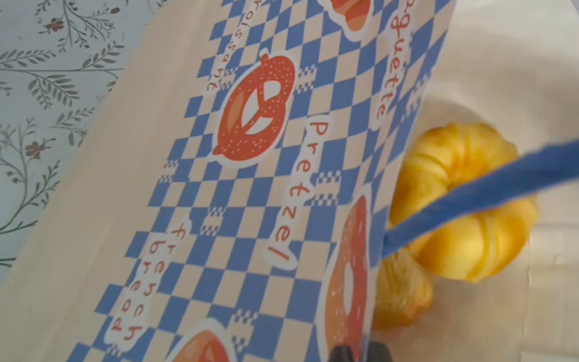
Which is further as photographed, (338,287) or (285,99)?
(285,99)

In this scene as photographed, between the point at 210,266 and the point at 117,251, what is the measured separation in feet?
0.21

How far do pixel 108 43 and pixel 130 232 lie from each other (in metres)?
0.28

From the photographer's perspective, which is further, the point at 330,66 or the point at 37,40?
the point at 37,40

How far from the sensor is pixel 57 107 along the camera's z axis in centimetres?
40.1

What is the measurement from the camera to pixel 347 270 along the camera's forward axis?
10.8 cm

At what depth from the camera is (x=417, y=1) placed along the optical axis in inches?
4.81

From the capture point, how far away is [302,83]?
0.543 feet

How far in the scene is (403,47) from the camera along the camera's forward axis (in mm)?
121

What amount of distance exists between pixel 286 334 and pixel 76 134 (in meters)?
0.33

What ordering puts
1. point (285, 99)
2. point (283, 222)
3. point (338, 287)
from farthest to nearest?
1. point (285, 99)
2. point (283, 222)
3. point (338, 287)

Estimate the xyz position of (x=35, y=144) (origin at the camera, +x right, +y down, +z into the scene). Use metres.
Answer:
(-0.200, -0.032, 0.389)

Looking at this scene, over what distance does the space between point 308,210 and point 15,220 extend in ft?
1.01

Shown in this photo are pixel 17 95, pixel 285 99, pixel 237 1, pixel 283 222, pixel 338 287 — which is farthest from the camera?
pixel 17 95

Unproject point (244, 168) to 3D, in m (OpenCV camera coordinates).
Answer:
(-0.016, -0.005, 0.174)

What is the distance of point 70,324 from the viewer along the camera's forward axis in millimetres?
207

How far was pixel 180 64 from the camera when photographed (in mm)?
235

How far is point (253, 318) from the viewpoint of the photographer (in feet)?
0.46

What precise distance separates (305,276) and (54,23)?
0.40 m

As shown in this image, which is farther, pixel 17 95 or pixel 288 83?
pixel 17 95

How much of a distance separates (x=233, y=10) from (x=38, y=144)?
0.817 ft

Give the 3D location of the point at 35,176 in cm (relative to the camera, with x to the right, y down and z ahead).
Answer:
(-19.4, -0.7, 38.2)

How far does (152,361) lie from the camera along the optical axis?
16.6 centimetres
